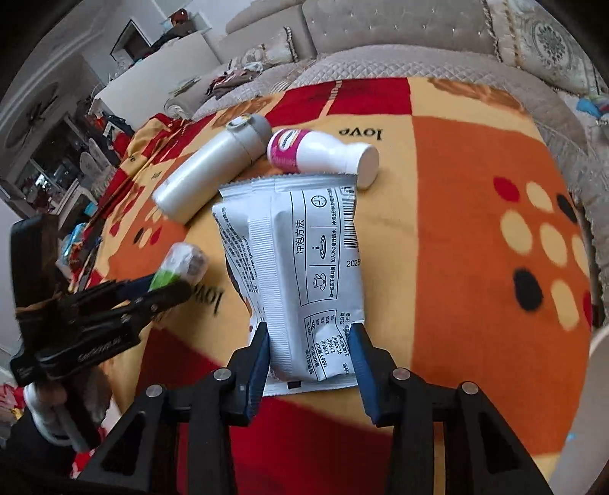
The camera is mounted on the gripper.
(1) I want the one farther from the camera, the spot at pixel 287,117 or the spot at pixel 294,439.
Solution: The spot at pixel 287,117
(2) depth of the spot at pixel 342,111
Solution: About 28.8cm
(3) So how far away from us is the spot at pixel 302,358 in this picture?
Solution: About 10.7cm
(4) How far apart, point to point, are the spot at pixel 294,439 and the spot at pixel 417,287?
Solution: About 13.0cm
